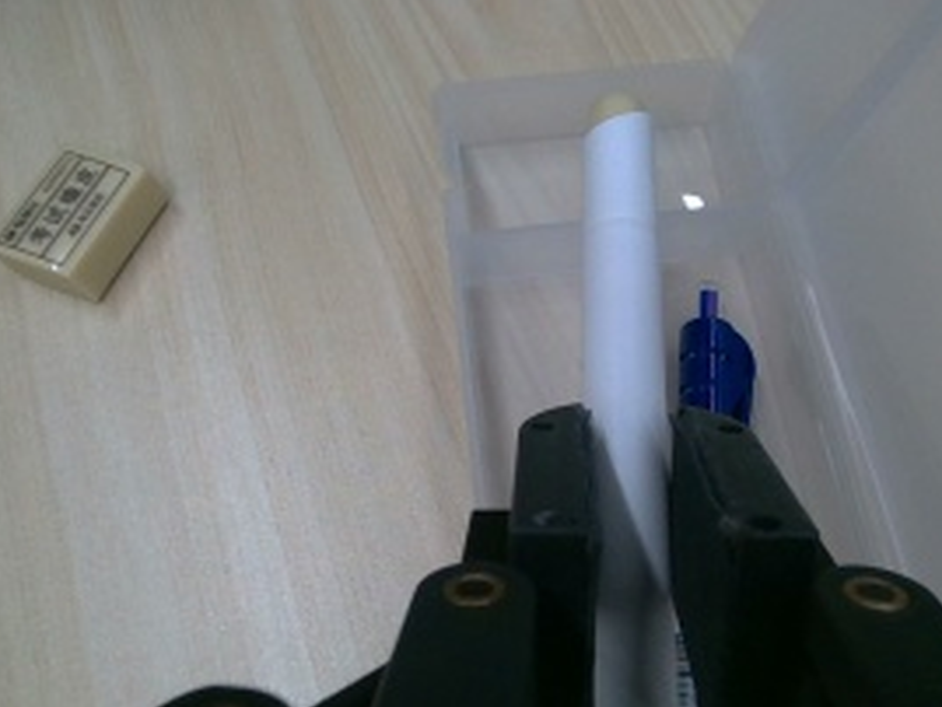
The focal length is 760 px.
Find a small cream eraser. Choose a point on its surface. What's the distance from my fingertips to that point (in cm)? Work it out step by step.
Where the fingertips would meet: pixel (612, 457), depth ≈ 11.2 cm
Small cream eraser: pixel (64, 243), depth ≈ 16.7 cm
Ahead = object depth - fingertip depth = 16.7 - 11.2 = 5.5 cm
Right of the fingertips ≈ -11.7 cm
Down from the fingertips ≈ -4.4 cm
Total distance = √(ahead² + right² + down²) = √(5.5² + (-11.7)² + (-4.4)²) = 13.7 cm
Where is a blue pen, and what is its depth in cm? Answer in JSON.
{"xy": [716, 355], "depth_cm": 16.3}
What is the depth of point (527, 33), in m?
0.211
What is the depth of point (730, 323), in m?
0.167
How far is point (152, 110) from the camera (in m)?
0.198
